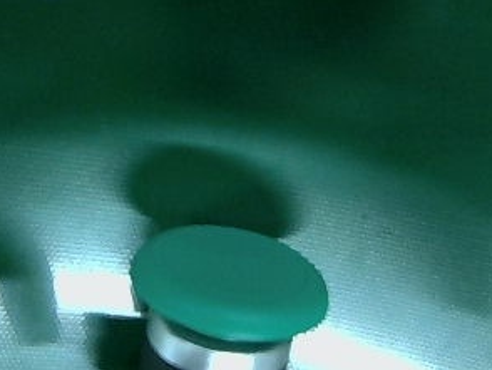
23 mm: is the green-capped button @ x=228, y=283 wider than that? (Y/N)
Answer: Y
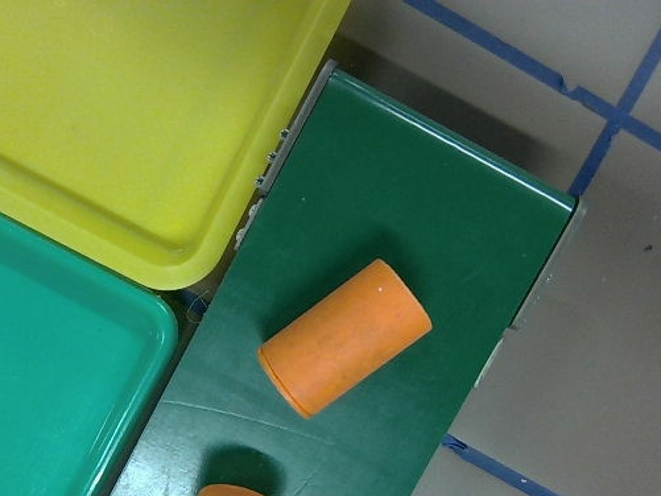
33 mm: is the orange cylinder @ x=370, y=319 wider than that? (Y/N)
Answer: Y
